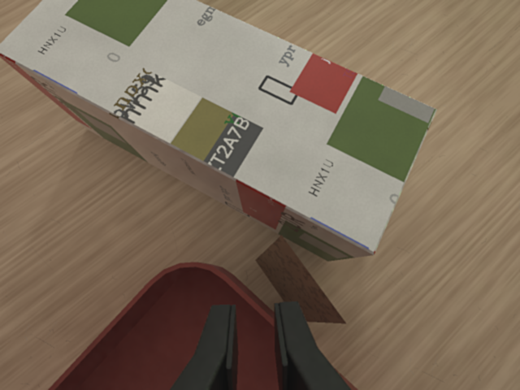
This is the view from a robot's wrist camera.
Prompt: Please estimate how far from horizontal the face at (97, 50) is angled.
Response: 0°

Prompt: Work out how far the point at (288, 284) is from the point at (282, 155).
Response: 0.068 m

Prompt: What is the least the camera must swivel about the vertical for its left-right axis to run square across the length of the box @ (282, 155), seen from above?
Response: 63°

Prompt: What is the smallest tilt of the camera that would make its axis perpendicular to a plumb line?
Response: 75°

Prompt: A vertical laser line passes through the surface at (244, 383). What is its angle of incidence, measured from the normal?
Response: 0°

